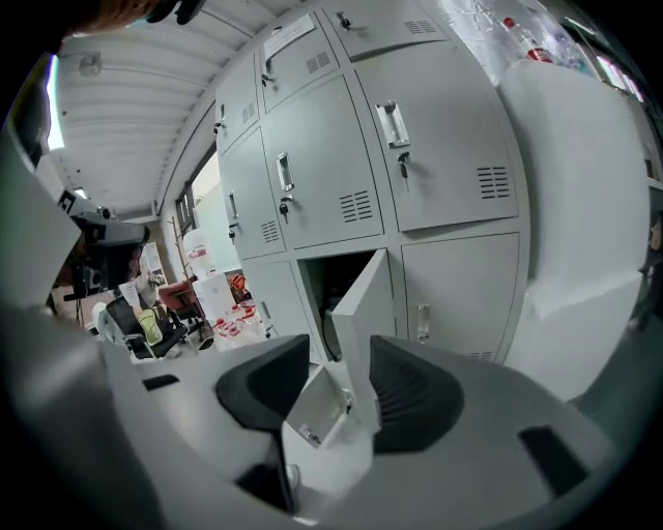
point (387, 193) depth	30.2 cm
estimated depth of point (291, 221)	42.6 cm
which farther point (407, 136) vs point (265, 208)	point (265, 208)
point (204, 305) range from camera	125.0 cm
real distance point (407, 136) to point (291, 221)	34.9 cm
